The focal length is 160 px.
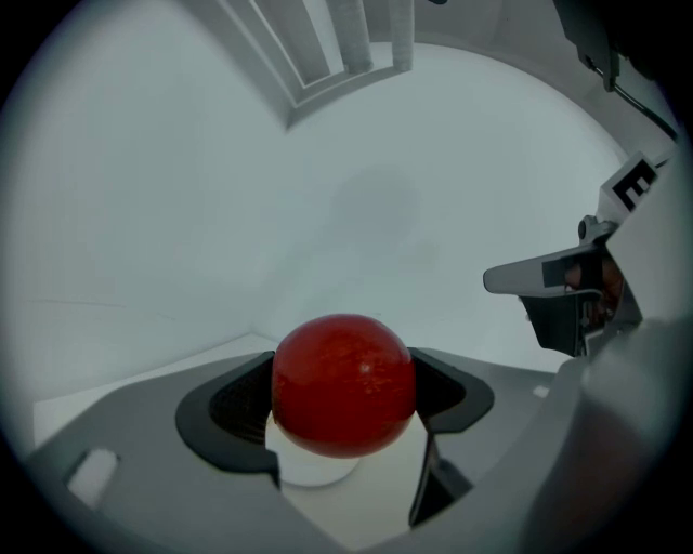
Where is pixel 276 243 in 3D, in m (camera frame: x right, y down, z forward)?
(-0.227, -0.106, 0.509)

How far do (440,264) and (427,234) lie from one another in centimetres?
8.9

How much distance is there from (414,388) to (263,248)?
56.7cm

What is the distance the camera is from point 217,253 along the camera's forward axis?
1.275 ft

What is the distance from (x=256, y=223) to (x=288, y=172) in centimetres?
21.7

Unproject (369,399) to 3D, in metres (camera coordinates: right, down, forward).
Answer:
(0.011, 0.058, 0.065)

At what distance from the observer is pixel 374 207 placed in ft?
1.460

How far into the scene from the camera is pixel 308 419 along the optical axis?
0.062 meters

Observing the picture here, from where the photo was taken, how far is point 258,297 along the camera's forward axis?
523 millimetres

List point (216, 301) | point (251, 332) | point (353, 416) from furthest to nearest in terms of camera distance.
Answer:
point (251, 332) → point (216, 301) → point (353, 416)

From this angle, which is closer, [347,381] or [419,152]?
[347,381]

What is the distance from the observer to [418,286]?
0.412 metres

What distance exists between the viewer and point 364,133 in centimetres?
45.9

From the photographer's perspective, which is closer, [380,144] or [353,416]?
[353,416]

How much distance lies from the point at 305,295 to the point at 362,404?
0.440 metres

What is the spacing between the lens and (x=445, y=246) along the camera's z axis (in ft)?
1.298

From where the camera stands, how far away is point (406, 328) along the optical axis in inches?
16.48

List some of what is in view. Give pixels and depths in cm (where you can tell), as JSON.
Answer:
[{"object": "small white plate", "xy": [313, 466]}, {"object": "red apple", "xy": [341, 383], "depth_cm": 6.6}]
